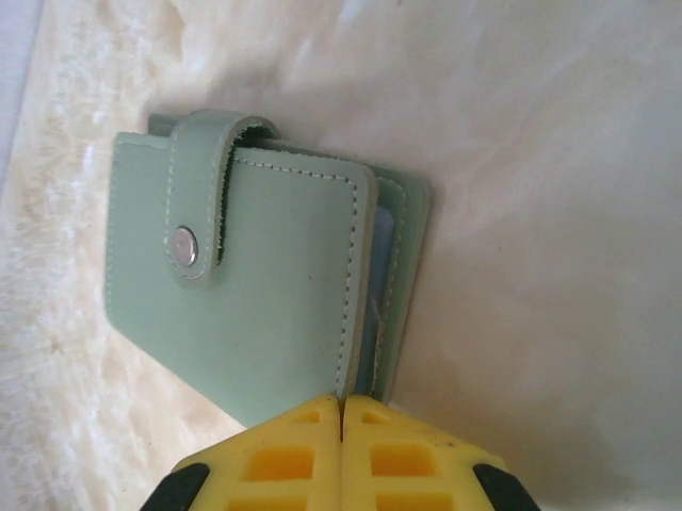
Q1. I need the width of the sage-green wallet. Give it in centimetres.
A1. 7.2 cm

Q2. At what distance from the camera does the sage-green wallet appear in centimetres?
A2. 9.3 cm

